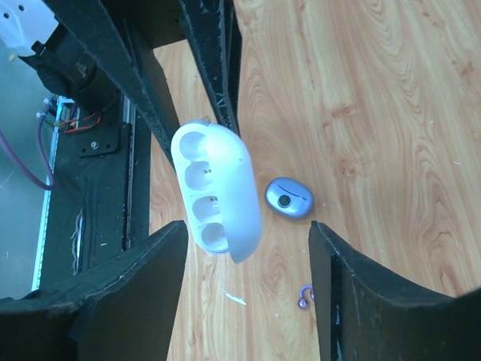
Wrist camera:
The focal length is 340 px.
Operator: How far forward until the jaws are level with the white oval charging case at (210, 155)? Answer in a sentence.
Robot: The approach-axis offset between the TCP and the white oval charging case is 0.8 in.
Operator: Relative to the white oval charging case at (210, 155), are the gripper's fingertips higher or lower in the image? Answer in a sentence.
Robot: In the image, the gripper's fingertips appear lower than the white oval charging case at (210, 155).
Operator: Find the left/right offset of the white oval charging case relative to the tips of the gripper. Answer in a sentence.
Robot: The side-to-side move that centers the gripper on the white oval charging case is 0.5 in left.
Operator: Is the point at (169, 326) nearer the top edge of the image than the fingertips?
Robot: No.
